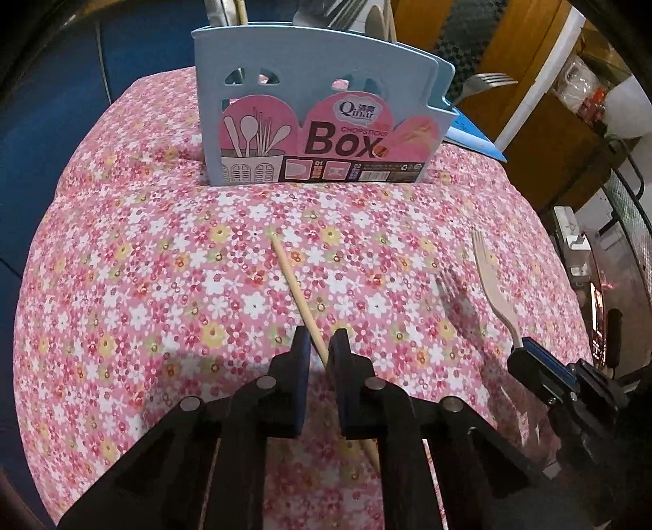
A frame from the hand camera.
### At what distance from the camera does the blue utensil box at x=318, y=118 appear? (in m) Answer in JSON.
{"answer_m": 0.130}

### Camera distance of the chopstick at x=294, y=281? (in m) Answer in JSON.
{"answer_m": 0.134}

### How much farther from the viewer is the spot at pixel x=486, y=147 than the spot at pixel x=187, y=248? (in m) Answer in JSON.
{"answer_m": 0.152}

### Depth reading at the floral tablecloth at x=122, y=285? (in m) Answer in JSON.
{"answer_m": 0.113}

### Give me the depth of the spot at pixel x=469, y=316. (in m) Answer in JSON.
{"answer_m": 0.148}

